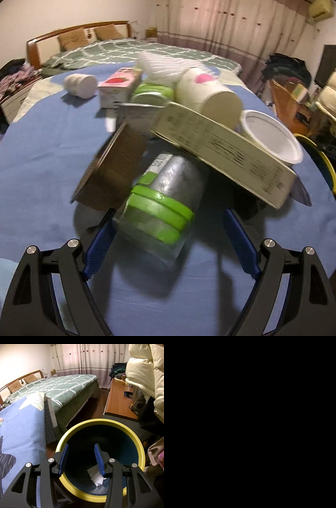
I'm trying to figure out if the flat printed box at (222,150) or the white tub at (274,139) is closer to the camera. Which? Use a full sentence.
Between the flat printed box at (222,150) and the white tub at (274,139), the lens is nearest to the flat printed box.

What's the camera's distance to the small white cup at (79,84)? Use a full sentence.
Along the camera's viewing axis, the small white cup at (79,84) is 22.6 cm out.

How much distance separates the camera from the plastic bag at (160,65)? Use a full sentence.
The camera's distance to the plastic bag at (160,65) comes out to 18.6 cm.

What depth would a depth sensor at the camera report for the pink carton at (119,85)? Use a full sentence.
From the lens, the pink carton at (119,85) is about 21.2 cm away.

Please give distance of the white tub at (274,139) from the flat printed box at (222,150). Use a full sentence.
The white tub at (274,139) and the flat printed box at (222,150) sit about 14.1 cm from each other.

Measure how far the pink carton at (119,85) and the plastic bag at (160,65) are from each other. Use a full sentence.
Measured point to point, the pink carton at (119,85) and the plastic bag at (160,65) are 7.0 cm apart.

